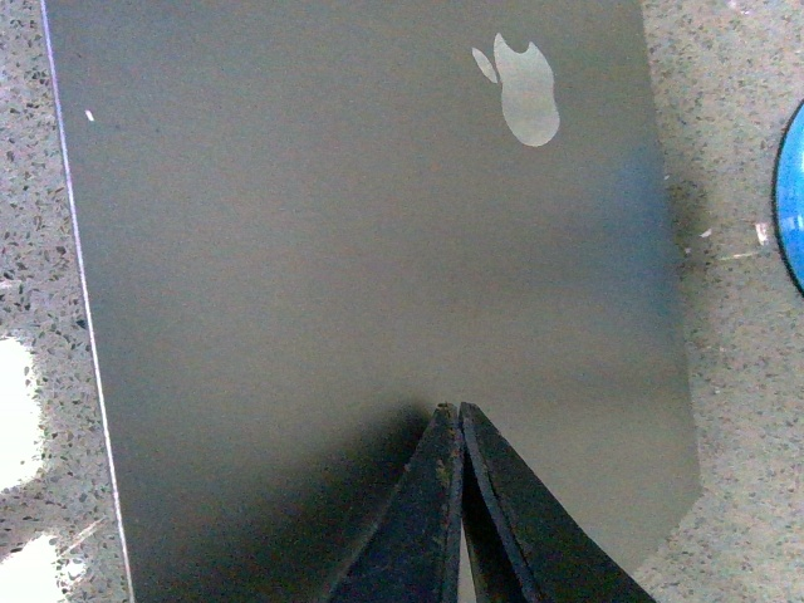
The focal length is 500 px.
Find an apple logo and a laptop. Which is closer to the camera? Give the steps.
Apple logo: at (525, 78), depth ≈ 13.2 cm
Laptop: at (361, 214), depth ≈ 9.4 cm
Comparison: 9.4 < 13.2
Closer: laptop
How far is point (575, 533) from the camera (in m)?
0.066
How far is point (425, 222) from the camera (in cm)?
10.3
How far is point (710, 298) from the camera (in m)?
0.226
